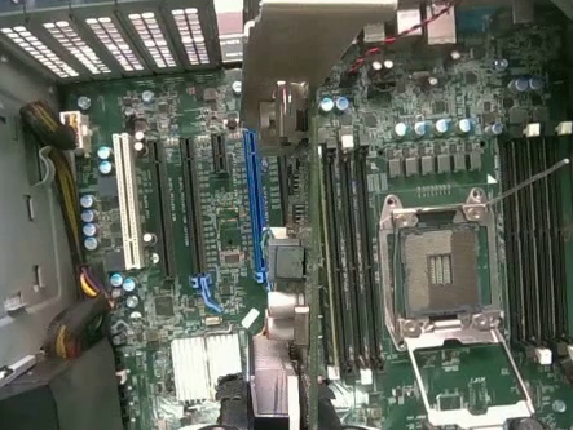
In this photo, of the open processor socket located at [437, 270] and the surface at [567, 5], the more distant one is the open processor socket located at [437, 270].
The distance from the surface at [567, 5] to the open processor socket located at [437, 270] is 165 mm.
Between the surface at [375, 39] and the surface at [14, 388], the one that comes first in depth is the surface at [14, 388].
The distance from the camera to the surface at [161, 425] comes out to 323 mm.
